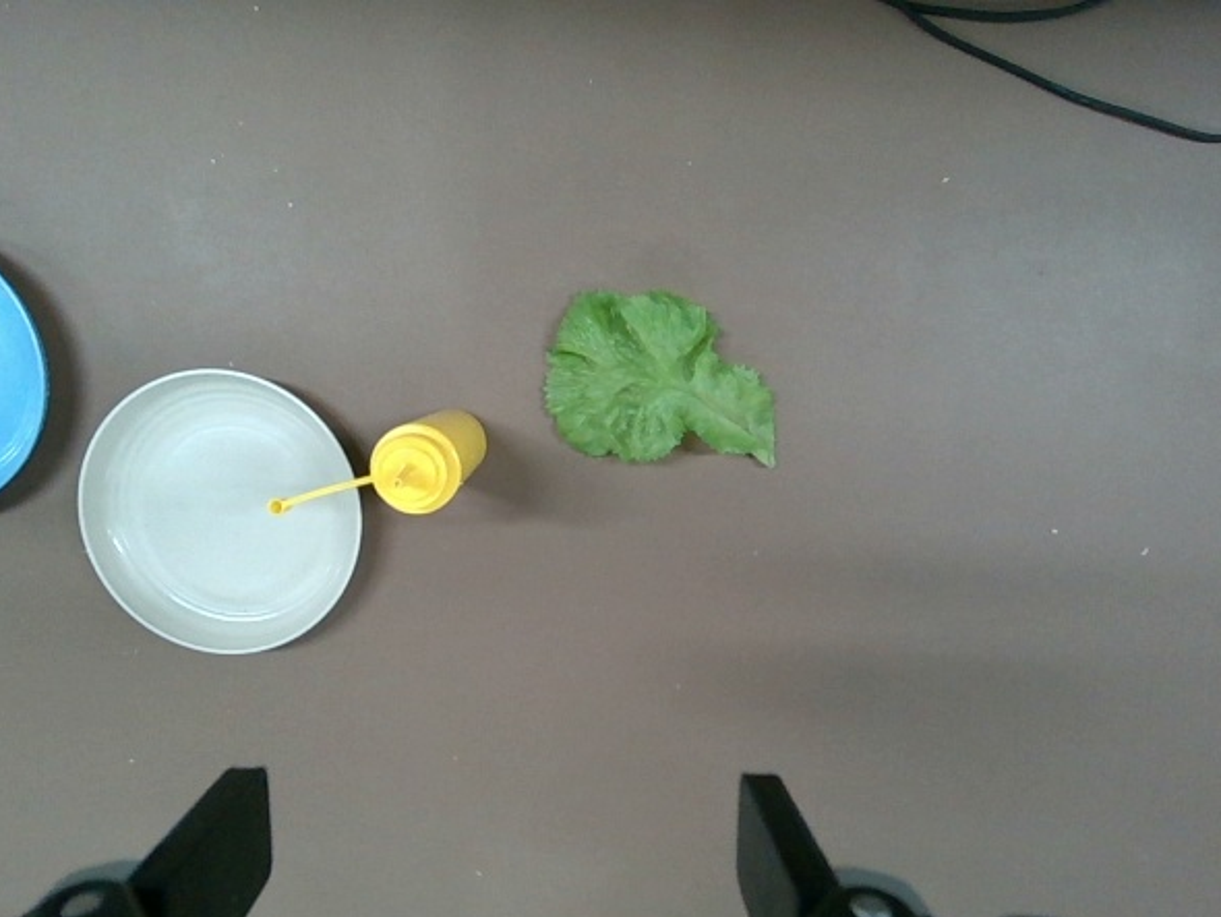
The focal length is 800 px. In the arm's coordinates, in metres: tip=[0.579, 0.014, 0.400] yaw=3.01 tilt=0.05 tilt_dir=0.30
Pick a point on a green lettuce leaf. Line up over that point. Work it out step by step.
Green lettuce leaf: pixel (638, 377)
Spot straight below the gripper: (567, 507)
Gap right in the picture ≈ 0.049 m
Gap up in the picture ≈ 0.089 m
Picture right, in the arm's axes = (cos(yaw), sin(yaw)) = (cos(3.01), sin(3.01)) = (-0.991, 0.131)
Picture up, in the arm's axes = (-sin(yaw), cos(yaw)) = (-0.131, -0.991)
Move = gap right × picture right + gap up × picture up = 0.049 × (-0.991, 0.131) + 0.089 × (-0.131, -0.991) = (-0.060, -0.082) m
Goal = tip + move = (0.579, 0.014) + (-0.060, -0.082) = (0.519, -0.068) m
Length of the move = √((-0.060)² + (-0.082)²) = 0.102 m
Lined up to begin with (within 0.02 m)? 0.102 ≥ 0.02, so no
